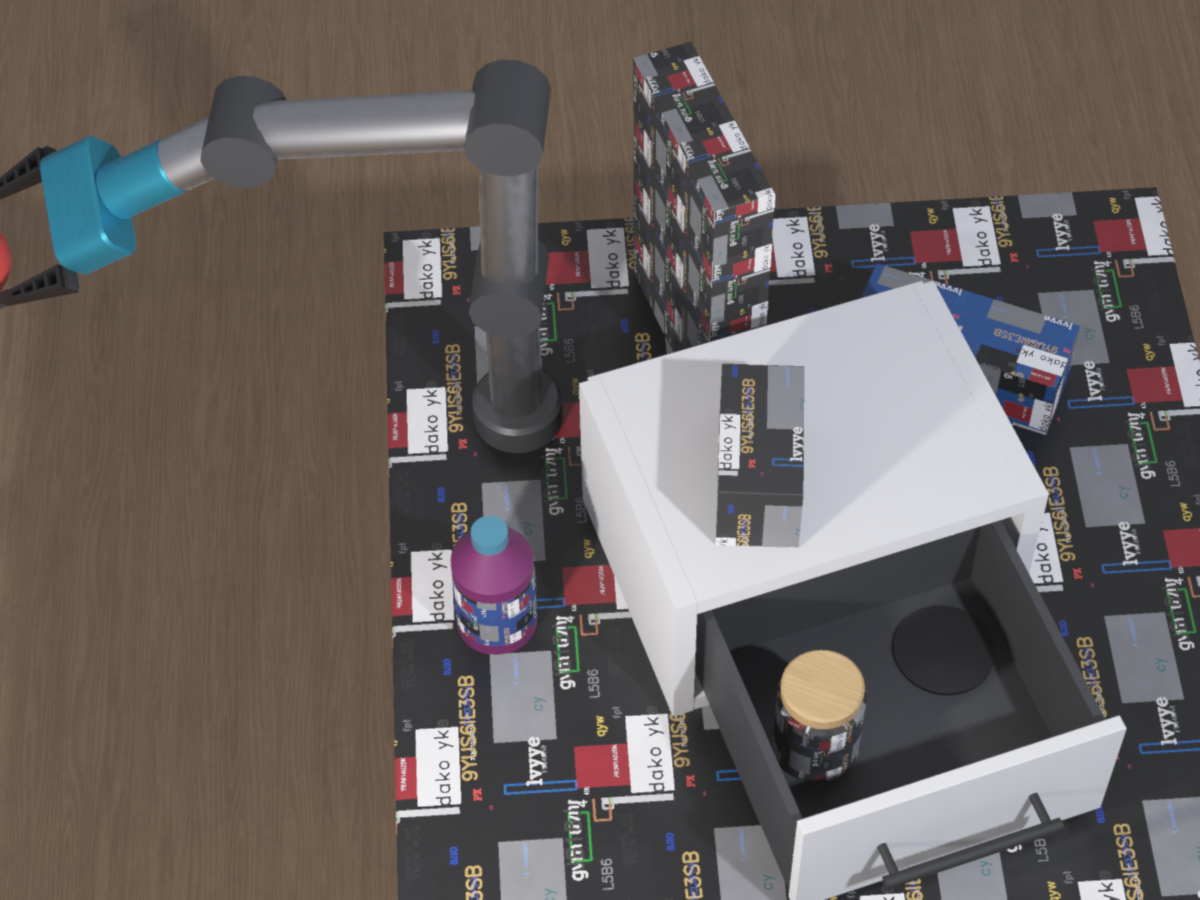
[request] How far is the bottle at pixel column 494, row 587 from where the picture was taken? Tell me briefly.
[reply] I'd say 6.8 feet.
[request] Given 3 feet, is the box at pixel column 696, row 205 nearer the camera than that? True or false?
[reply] false
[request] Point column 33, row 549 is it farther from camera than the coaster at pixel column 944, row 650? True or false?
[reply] true
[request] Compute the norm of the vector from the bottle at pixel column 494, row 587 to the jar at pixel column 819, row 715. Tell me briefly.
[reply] Best guess: 1.0 feet.
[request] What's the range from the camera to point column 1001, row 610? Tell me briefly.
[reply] Close to 7.0 feet.
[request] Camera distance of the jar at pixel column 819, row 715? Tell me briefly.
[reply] The jar at pixel column 819, row 715 sits about 6.5 feet away.
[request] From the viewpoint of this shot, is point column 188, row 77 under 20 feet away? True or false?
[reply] true
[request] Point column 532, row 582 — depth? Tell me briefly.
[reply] I'd estimate 7.0 feet.
